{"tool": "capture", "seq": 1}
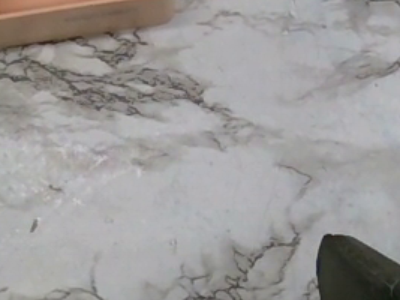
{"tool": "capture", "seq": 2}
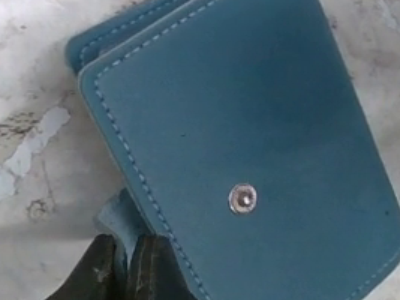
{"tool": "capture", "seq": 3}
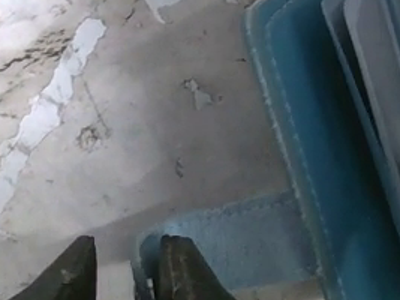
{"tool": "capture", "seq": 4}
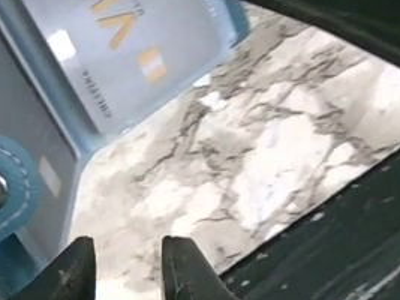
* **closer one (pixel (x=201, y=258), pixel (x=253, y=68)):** pixel (x=201, y=258)
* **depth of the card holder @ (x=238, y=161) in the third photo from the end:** 16.9 centimetres
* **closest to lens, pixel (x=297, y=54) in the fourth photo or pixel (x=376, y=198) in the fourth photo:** pixel (x=297, y=54) in the fourth photo
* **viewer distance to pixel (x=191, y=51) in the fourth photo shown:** 22.5 centimetres
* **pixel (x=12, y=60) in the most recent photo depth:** 18.6 centimetres
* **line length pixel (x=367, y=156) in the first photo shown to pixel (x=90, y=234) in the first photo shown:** 13.1 centimetres
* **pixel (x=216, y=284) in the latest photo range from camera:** 11.1 centimetres
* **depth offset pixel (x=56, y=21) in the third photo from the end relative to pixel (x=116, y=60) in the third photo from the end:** 2.4 centimetres
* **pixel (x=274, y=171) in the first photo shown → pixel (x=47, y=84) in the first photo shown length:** 11.2 centimetres
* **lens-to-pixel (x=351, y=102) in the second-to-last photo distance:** 13.6 centimetres
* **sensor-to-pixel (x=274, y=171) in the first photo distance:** 29.9 centimetres
